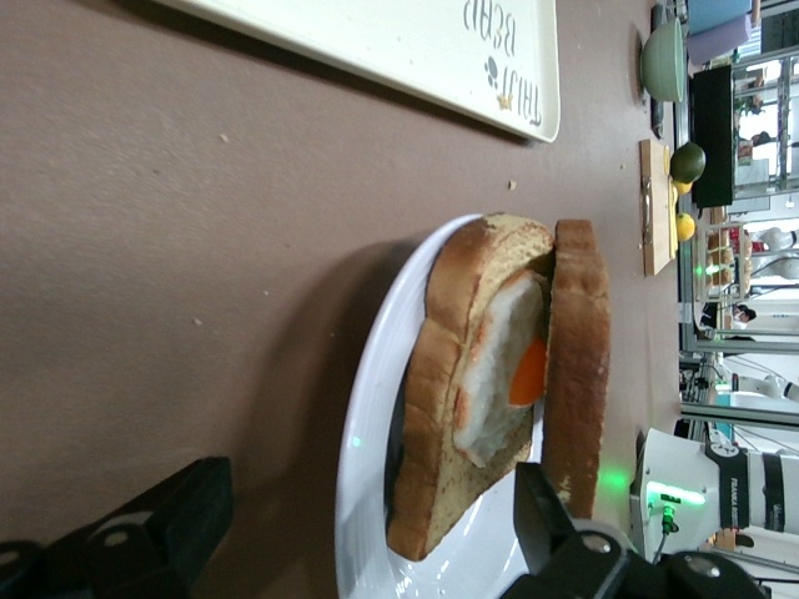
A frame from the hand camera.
lateral delta fingertips to the plate @ (x=478, y=558)
1. left: 1.9 inches 2. right: 1.9 inches
Answer: 2.
what in-plane offset gets the end effector aligned with the egg in the wrist cam view
1. right: 2.0 inches and up: 1.2 inches 2. left: 2.0 inches and down: 1.2 inches 3. left: 2.0 inches and up: 1.2 inches 4. right: 2.0 inches and down: 1.2 inches
Answer: 1.
How far off is the egg from whoever took this picture?
1. 7.9 inches 2. 4.4 inches 3. 14.5 inches 4. 2.4 inches
Answer: 1.
